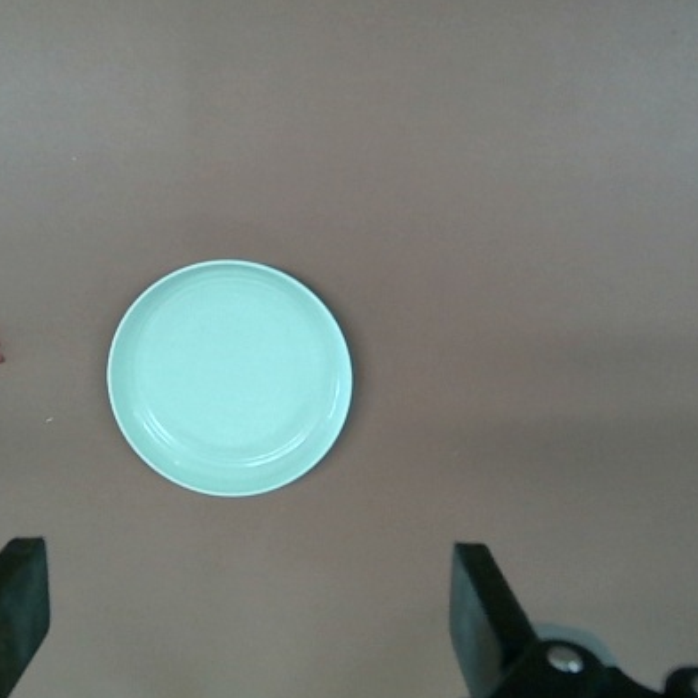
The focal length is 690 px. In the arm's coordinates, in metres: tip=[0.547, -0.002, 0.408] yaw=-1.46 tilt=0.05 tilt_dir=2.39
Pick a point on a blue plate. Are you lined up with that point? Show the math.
Blue plate: pixel (228, 363)
Going straight down, the gripper lands at: (302, 308)
Error right in the image ≈ -0.063 m
Error up in the image ≈ -0.048 m
Image right, in the arm's axes = (cos(yaw), sin(yaw)) = (cos(-1.46), sin(-1.46)) = (0.111, -0.994)
Image up, in the arm's axes = (-sin(yaw), cos(yaw)) = (0.994, 0.111)
Move = error right × image right + error up × image up = -0.063 × (0.111, -0.994) + (-0.048) × (0.994, 0.111) = (-0.055, 0.057) m
Target = tip + move = (0.547, -0.002) + (-0.055, 0.057) = (0.492, 0.055) m
Length of the move = √((-0.055)² + 0.057²) = 0.079 m
Lined up (within 0.02 m)? 0.079 ≥ 0.02, so no
